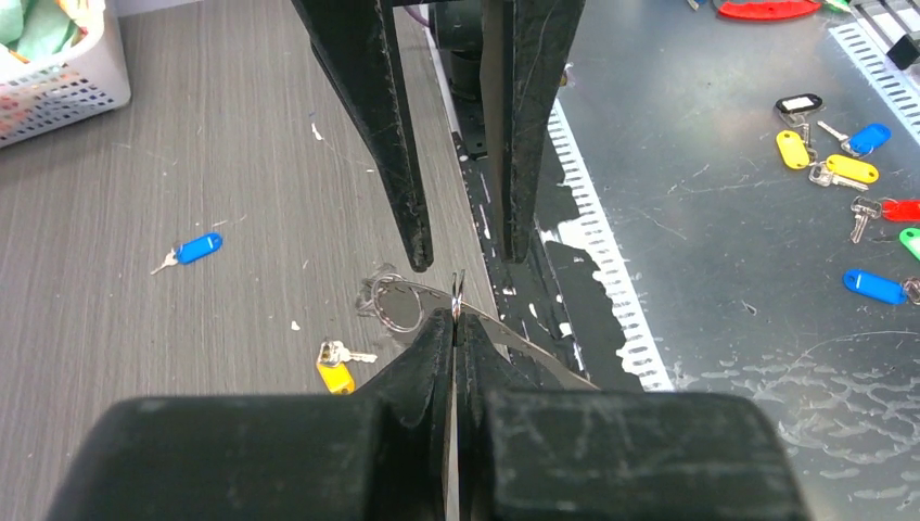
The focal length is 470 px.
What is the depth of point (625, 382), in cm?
40.2
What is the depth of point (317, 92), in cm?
57.0
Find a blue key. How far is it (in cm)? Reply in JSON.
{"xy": [864, 282], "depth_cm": 41.9}
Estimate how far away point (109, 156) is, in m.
0.550
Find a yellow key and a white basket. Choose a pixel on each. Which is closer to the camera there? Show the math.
Yellow key: pixel (847, 167), depth ~ 46.7 cm
White basket: pixel (72, 86), depth ~ 51.4 cm
Compare the depths: 46.7 < 51.4
Closer: yellow key
